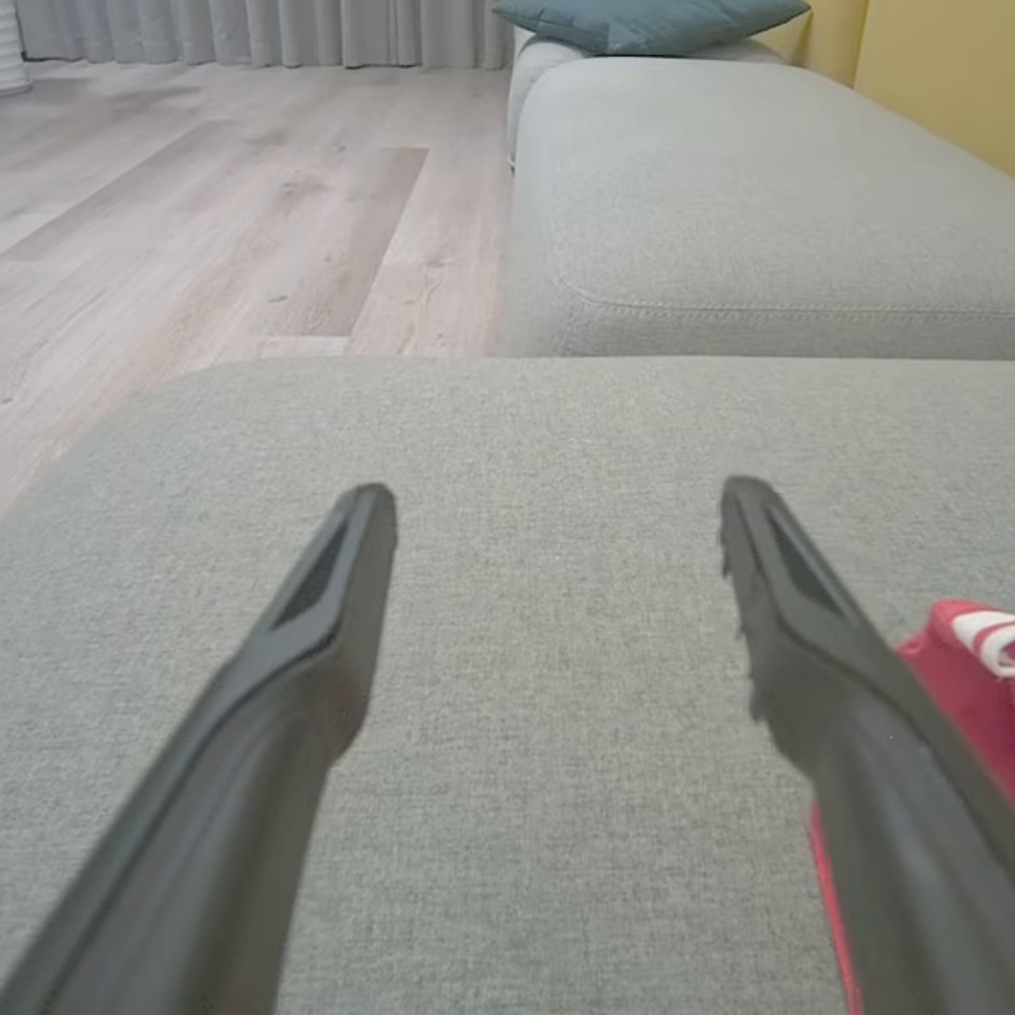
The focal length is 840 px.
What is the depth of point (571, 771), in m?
0.24
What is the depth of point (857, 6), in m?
1.52
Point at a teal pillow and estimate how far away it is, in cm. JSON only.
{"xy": [663, 7], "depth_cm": 157.1}
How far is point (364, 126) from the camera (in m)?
2.56
